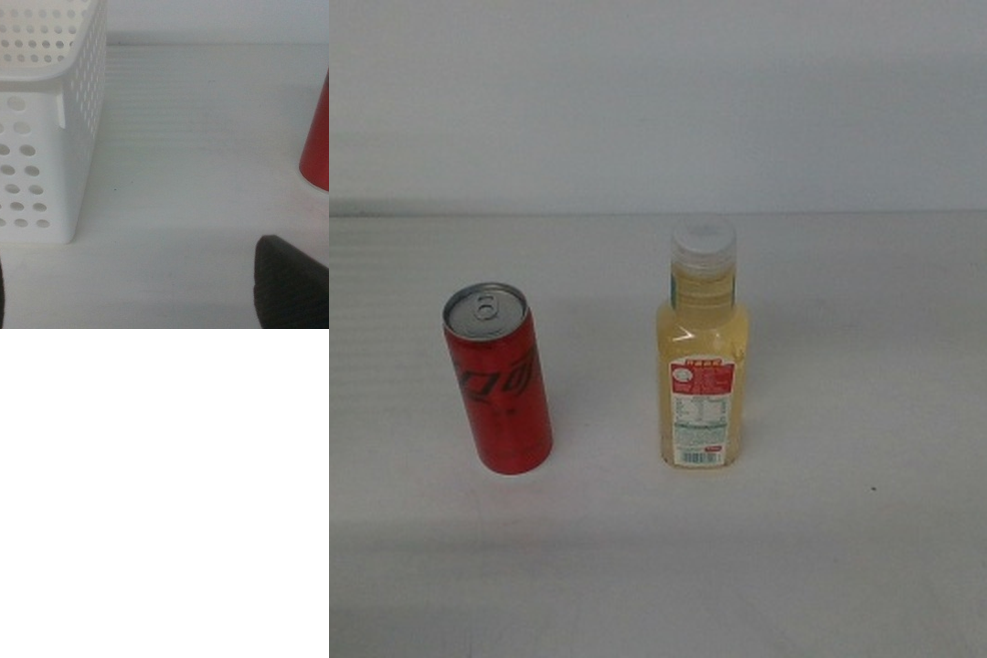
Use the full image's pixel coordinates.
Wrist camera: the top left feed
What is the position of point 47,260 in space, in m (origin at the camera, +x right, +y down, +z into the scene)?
(-0.082, 0.068, 0.286)

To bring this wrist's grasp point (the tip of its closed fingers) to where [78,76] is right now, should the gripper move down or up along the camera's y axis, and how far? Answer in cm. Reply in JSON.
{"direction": "up", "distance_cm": 8.4}

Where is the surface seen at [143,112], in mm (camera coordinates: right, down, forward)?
(-24, -58, 460)

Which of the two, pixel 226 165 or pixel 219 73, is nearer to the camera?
pixel 226 165

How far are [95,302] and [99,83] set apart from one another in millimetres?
220

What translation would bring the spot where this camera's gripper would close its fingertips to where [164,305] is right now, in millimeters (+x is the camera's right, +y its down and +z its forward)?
(7, 59, 142)

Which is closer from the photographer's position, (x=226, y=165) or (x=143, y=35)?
(x=226, y=165)

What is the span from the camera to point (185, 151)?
0.40 metres

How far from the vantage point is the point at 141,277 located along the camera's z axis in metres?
0.28

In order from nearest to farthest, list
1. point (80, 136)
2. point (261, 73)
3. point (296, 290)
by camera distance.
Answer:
point (296, 290) < point (80, 136) < point (261, 73)

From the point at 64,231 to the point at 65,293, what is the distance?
4.4 centimetres

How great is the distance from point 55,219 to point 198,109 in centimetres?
24.1

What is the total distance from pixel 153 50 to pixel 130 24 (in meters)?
0.05

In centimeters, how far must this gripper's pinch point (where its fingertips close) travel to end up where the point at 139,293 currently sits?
15.8

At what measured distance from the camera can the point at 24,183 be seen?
25.1cm

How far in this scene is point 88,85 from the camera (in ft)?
1.01

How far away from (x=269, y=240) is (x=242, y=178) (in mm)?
257

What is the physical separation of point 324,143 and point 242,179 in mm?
72

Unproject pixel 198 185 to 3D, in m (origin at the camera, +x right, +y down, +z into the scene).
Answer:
(0.028, 0.018, 0.358)

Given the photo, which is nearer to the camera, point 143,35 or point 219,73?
point 219,73

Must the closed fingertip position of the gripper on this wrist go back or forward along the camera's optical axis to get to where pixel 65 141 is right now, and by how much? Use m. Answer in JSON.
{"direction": "forward", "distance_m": 0.116}

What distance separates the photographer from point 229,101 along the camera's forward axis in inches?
19.08

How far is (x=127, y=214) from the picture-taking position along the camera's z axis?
326 millimetres

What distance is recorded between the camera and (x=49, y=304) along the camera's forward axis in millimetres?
257

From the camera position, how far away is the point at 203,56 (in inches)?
23.39

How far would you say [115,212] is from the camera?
12.91 inches

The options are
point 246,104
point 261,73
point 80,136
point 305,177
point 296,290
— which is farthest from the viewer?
point 261,73
